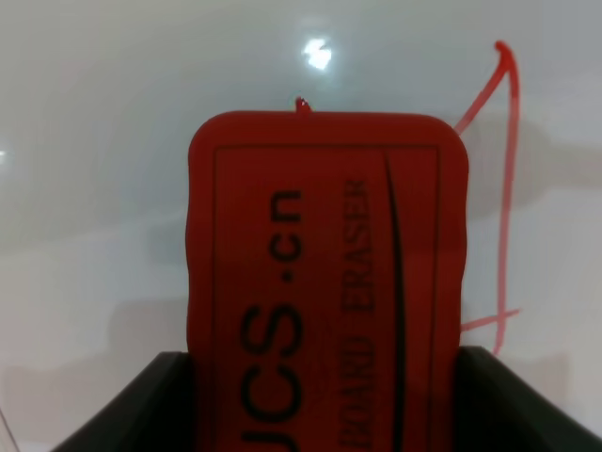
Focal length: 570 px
What's the z-distance of the spot at (589, 336) from the camera? (Unit: millimetres) 177 mm
What's the z-distance of the spot at (128, 182) from the camera? (Unit: millimetres) 165 mm
What's the z-distance of the spot at (142, 124) from the camera? (Unit: millimetres) 162 mm
